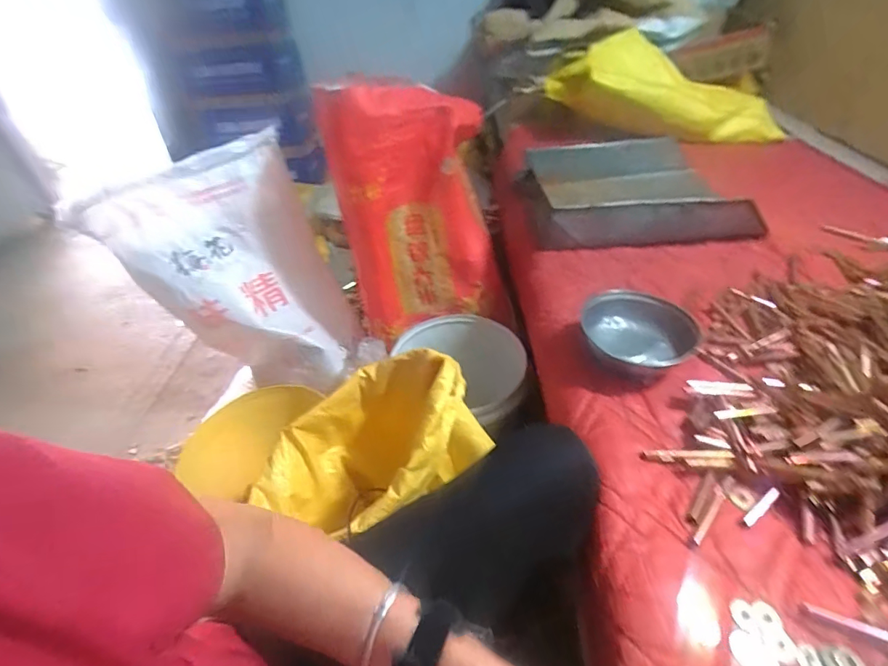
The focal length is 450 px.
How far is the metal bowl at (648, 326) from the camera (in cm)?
57.9
